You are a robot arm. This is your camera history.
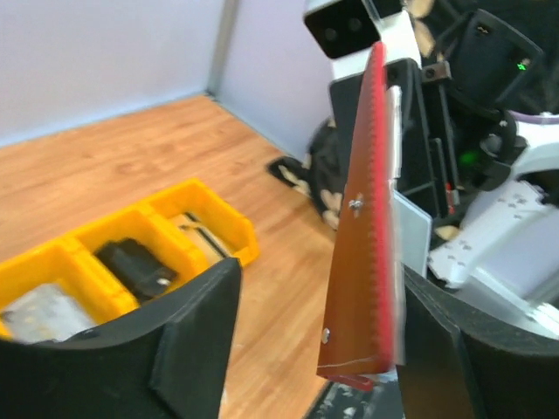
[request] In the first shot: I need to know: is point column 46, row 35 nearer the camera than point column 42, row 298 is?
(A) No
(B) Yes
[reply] A
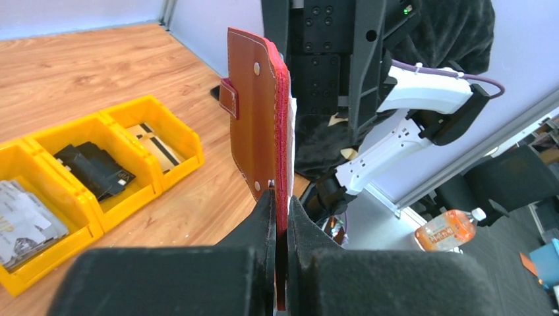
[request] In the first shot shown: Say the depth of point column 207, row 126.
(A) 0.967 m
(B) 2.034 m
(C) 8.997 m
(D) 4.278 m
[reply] A
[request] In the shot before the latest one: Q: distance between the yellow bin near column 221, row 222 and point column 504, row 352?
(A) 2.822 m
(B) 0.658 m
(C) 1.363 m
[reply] B
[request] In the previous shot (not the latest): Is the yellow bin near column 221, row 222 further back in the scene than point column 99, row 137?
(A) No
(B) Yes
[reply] A
